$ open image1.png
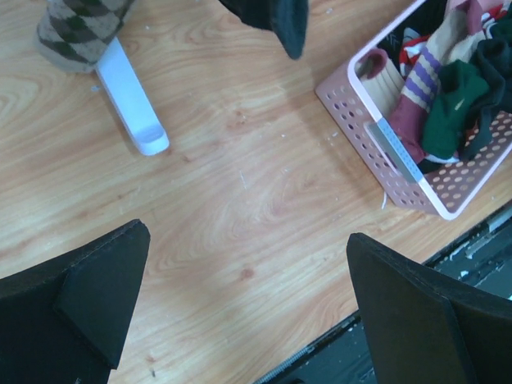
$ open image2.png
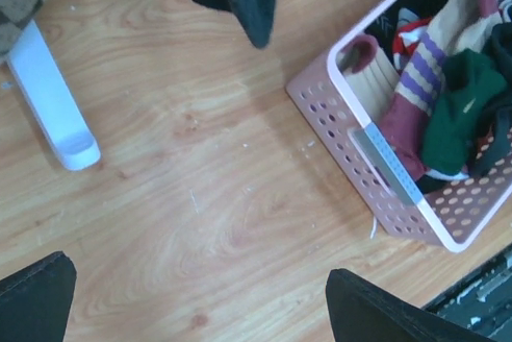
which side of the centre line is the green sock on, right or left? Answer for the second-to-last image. Right
